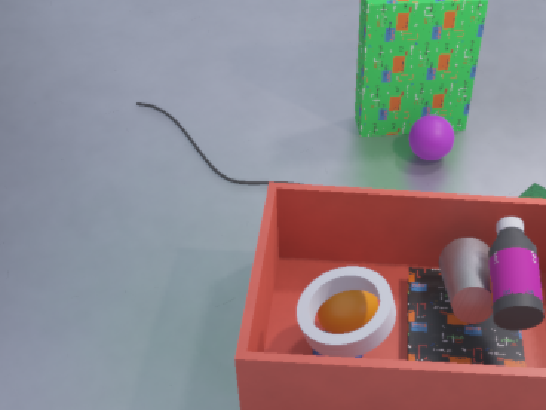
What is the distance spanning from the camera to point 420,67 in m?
1.096

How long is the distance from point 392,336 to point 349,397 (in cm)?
15.4

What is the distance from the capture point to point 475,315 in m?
0.799

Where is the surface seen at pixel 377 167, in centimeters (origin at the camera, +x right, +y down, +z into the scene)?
(15.6, -5.6, 111.6)

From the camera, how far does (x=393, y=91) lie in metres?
1.120

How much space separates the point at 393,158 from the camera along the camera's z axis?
1131mm

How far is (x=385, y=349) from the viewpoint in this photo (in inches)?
33.95

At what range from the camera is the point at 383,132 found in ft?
3.836

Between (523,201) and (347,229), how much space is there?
0.215 m

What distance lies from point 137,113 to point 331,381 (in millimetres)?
650

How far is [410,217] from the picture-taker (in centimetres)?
90.7

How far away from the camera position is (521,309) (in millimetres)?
739

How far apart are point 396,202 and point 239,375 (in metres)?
0.292

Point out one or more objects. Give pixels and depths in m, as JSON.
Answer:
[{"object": "bottle", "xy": [515, 278], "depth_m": 0.753}, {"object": "box", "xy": [417, 55], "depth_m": 1.082}, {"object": "ball", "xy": [432, 137], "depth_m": 1.077}]

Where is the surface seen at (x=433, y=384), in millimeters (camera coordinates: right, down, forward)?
(155, 172, 712)
